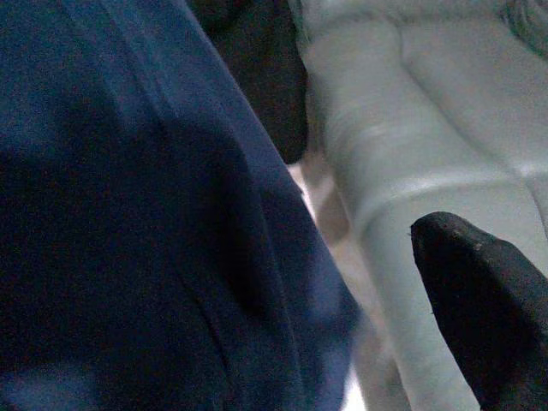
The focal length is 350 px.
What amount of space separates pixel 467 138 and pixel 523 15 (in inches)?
16.46

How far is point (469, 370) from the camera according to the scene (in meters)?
0.07

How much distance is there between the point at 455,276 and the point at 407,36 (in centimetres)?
85.3

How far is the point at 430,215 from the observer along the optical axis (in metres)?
0.09

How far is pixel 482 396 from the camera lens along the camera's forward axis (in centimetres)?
7.0

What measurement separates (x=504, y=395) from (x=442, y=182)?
496 millimetres

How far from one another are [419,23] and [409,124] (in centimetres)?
39.0

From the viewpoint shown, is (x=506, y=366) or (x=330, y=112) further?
(x=330, y=112)

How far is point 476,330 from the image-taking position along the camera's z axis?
0.239ft

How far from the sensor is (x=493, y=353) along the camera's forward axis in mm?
68

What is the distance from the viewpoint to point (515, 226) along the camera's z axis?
0.47 meters

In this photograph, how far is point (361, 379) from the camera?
2.364 feet

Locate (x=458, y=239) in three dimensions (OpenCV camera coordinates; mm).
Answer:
(43, 9, 79)

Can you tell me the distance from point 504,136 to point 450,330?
610 millimetres

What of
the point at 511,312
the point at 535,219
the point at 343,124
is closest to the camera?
the point at 511,312

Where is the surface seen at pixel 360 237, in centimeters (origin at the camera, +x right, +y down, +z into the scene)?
(13.3, 5.6, 53.2)

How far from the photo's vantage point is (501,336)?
0.07m

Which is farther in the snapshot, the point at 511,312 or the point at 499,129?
the point at 499,129

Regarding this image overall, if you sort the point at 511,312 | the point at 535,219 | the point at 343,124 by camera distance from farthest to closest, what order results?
the point at 343,124, the point at 535,219, the point at 511,312

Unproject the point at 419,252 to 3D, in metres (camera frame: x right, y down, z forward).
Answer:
(0.041, 0.014, 0.095)

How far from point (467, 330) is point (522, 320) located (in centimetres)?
1.7

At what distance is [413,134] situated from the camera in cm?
56.6

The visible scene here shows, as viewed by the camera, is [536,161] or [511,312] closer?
[511,312]
